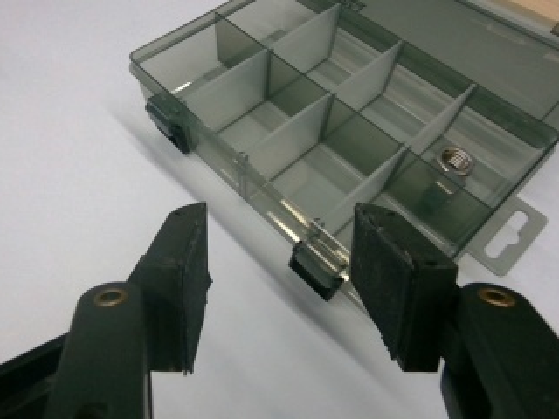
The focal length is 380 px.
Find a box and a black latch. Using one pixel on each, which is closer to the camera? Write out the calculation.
Box: pixel (247, 187), depth ≈ 19.7 cm
Black latch: pixel (313, 264), depth ≈ 16.8 cm
Comparison: 16.8 < 19.7
Closer: black latch
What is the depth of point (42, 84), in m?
0.26
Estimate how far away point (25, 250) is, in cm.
20.0
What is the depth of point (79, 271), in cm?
19.5
